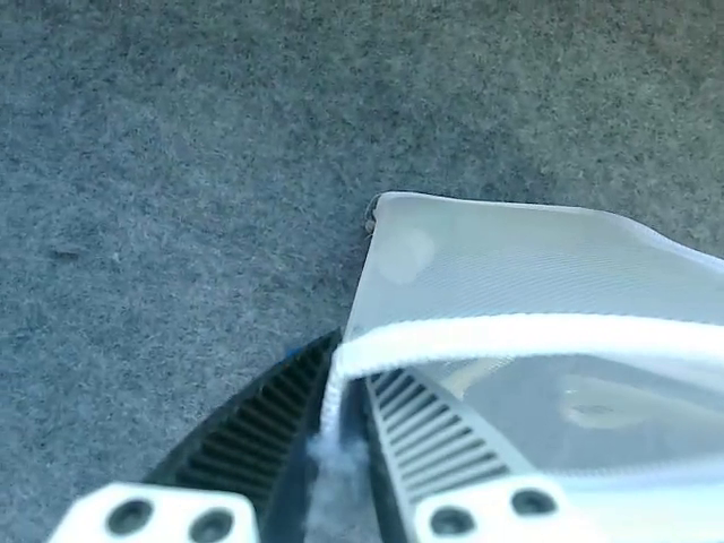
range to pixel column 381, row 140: 29.4 cm
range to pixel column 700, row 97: 30.8 cm
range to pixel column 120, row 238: 28.0 cm
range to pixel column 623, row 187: 30.2 cm
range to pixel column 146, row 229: 28.1 cm
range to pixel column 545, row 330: 9.8 cm
